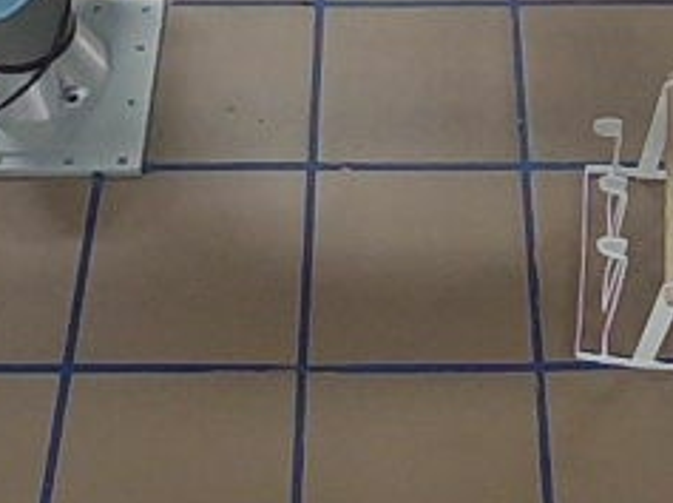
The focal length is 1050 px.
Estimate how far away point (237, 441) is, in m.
1.026
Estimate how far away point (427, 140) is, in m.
1.199
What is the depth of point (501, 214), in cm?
115.0
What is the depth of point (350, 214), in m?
1.150
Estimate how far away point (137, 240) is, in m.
1.139
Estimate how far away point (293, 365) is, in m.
1.062
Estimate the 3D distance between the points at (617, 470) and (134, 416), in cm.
47.6
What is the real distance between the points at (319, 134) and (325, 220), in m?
0.112
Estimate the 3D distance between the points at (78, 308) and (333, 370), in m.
0.279
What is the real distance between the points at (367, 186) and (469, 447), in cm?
31.6
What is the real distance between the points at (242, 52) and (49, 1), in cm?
25.4
